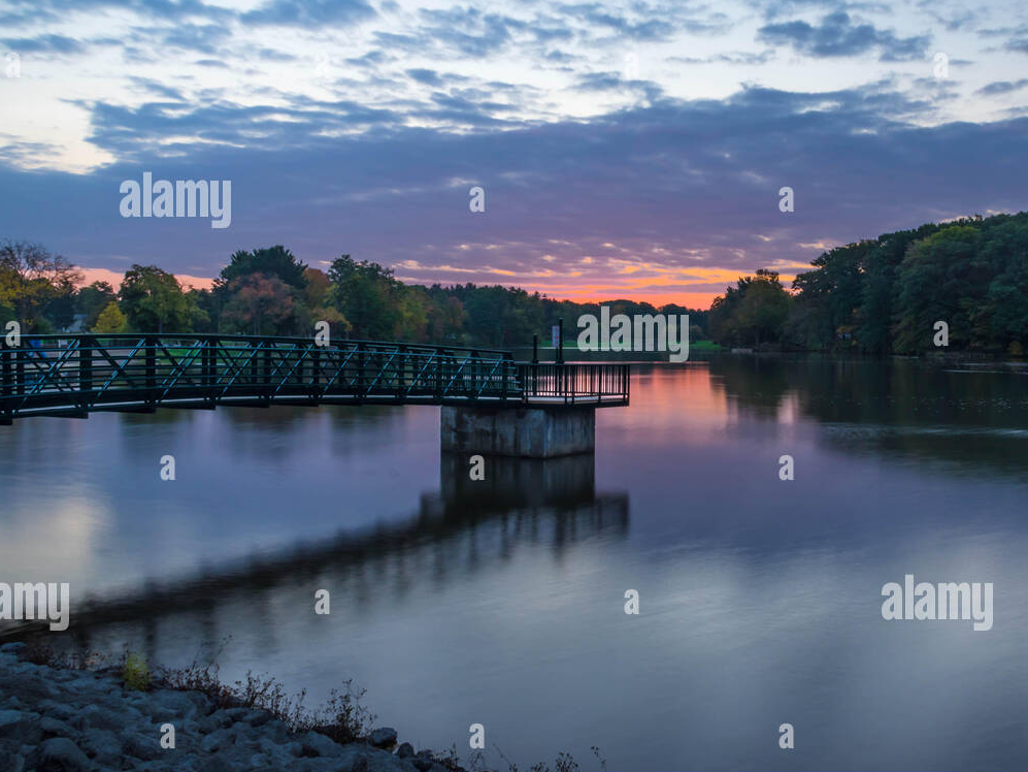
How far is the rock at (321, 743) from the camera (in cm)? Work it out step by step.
Opposite edges: (300, 743), (338, 743)
Actual size ≈ 36.3 cm
Size in pixels = 338 − 300 = 38 px
Focal length ≈ 940 px
Depth = focal length × actual size / size in pixels = 940 × 36.3 / 38 = 897.9 cm
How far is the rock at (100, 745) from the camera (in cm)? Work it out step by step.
Opposite edges: (77, 743), (121, 743)
Actual size ≈ 38.4 cm
Size in pixels = 121 − 77 = 44 px
Depth = focal length × actual size / size in pixels = 940 × 38.4 / 44 = 820.4 cm
